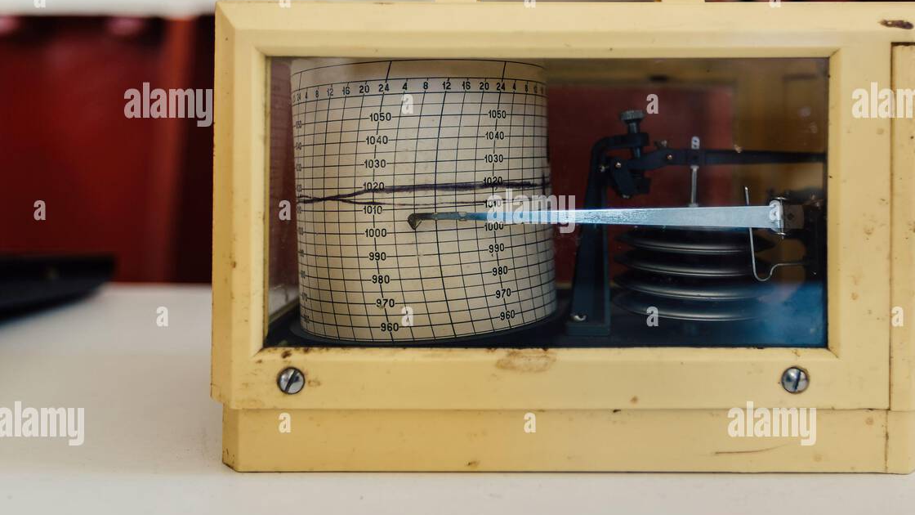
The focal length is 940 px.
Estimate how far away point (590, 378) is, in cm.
32.2
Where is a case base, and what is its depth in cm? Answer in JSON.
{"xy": [562, 444], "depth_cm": 32.6}
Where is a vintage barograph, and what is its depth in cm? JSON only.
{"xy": [573, 230], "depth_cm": 35.4}
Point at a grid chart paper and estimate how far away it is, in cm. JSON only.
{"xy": [406, 173], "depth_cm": 33.4}
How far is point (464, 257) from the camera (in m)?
0.34
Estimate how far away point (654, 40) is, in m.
0.32
